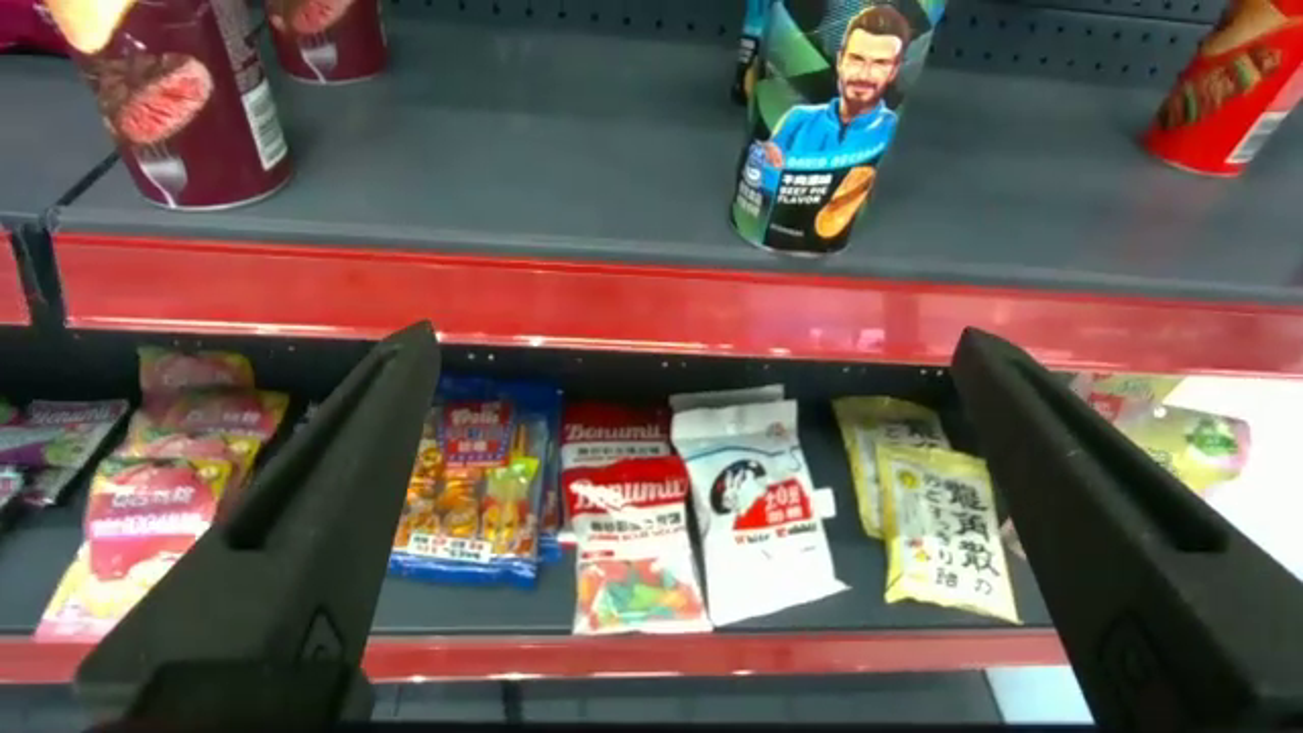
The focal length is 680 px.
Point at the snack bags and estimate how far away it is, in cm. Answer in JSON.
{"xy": [611, 520], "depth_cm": 63.2}
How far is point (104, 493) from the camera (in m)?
0.61
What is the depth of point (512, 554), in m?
0.60
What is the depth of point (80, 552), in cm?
61.1
